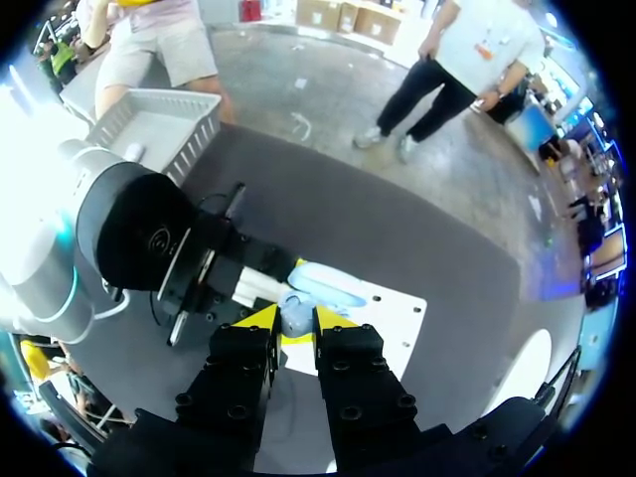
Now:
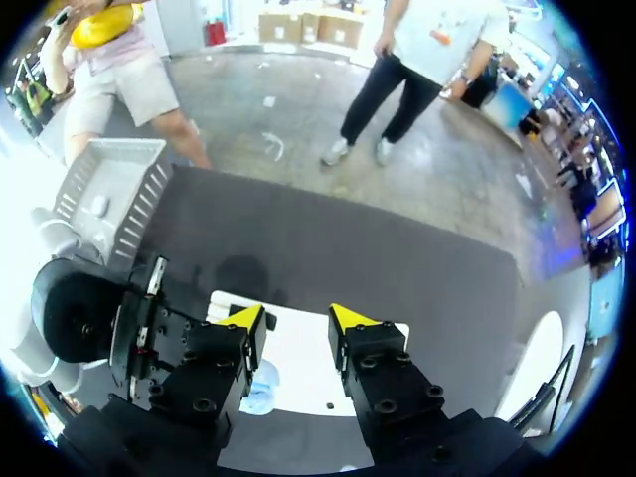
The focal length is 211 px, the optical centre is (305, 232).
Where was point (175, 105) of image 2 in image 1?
[214, 71]
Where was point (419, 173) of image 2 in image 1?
[438, 175]
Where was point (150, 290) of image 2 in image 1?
[228, 215]
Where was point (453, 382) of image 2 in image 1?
[454, 366]
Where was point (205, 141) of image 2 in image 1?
[234, 112]
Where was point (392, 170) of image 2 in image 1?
[412, 167]
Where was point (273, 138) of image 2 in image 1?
[301, 119]
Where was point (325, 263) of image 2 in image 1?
[361, 232]
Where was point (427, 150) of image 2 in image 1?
[448, 155]
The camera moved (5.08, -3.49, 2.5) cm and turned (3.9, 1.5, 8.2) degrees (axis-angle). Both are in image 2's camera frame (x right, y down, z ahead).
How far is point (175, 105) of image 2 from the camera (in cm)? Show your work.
In image 1: (214, 71)
Lens distortion: too large to triangulate
Depth by eye ≈ 59.3 cm
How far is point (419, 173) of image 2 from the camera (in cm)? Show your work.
In image 1: (438, 175)
Lens distortion: too large to triangulate
Depth by eye ≈ 120.6 cm
